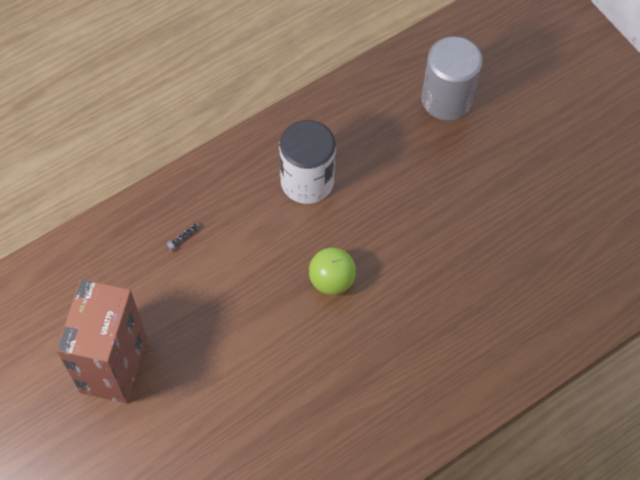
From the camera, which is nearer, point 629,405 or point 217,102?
point 629,405

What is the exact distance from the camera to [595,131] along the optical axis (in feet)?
5.544

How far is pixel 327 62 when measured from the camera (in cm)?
246.6

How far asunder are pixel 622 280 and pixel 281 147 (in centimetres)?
49.5

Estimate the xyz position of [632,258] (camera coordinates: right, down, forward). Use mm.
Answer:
(427, 25, 1606)

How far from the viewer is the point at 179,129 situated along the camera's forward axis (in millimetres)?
2393

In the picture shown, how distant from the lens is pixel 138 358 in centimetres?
152.1

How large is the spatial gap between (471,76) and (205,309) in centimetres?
47.8

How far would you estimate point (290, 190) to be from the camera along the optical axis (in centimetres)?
161.1

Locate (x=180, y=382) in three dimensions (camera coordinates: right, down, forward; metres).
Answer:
(-0.181, 0.185, 1.523)

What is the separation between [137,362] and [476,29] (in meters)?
0.710

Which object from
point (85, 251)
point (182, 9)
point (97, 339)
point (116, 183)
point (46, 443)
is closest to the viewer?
point (97, 339)

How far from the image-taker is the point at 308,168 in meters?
1.538

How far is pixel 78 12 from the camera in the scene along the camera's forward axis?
2.512 m

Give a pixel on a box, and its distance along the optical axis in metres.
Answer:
(102, 341), 1.371 metres

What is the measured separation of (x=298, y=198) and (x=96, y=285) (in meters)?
0.341

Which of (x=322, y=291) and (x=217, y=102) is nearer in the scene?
(x=322, y=291)

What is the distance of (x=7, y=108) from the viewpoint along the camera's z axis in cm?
240.9

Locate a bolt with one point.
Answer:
[181, 237]
